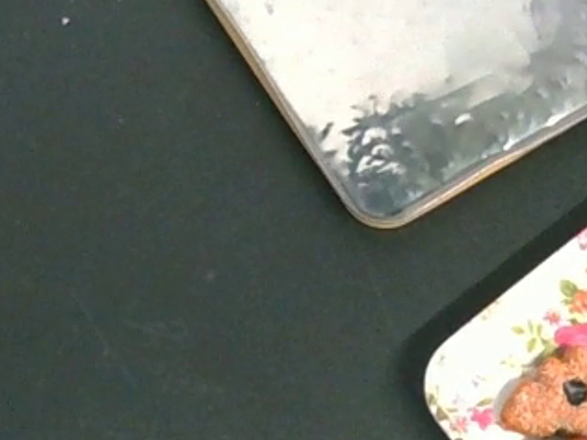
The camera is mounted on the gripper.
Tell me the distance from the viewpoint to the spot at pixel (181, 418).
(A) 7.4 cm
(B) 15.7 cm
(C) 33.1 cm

C

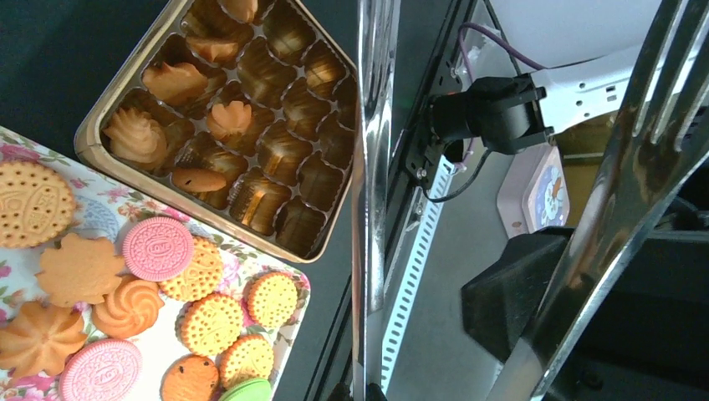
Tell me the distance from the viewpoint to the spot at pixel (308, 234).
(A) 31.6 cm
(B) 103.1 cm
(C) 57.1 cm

A

